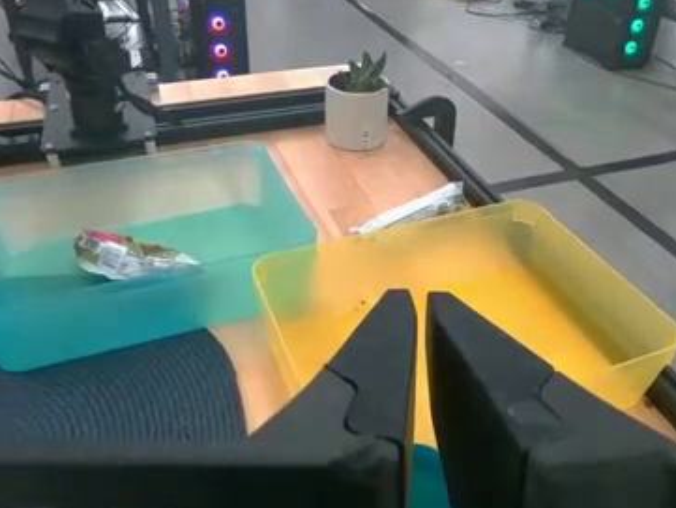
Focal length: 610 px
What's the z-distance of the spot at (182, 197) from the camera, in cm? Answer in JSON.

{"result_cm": 61.4}

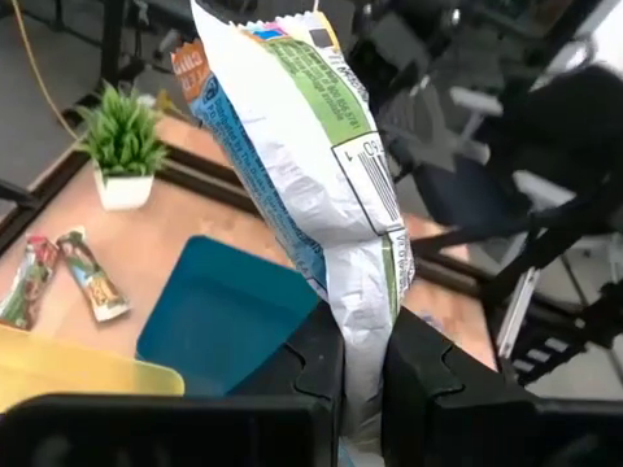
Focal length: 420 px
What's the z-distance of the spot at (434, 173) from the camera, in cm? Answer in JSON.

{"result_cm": 178.8}

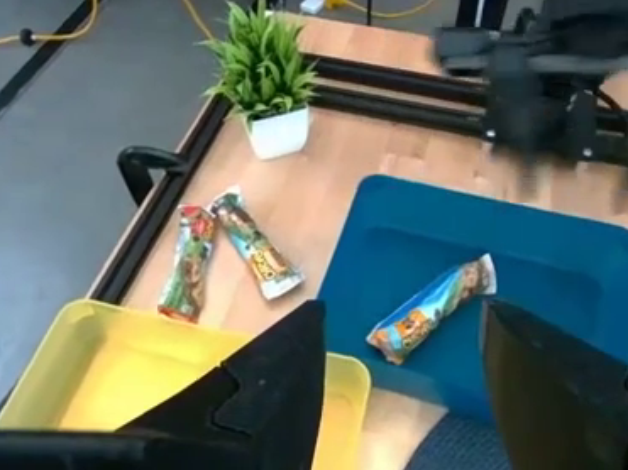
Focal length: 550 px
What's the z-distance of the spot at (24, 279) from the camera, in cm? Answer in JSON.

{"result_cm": 158.3}

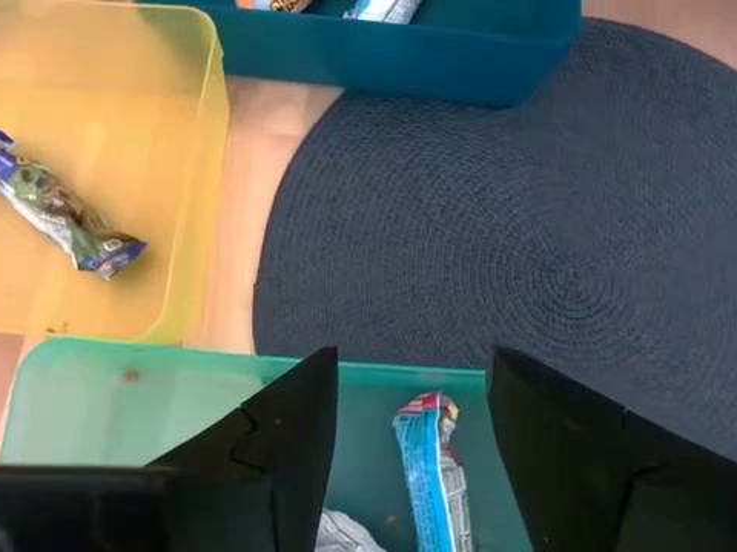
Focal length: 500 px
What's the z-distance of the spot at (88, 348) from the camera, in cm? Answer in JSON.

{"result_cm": 22.7}

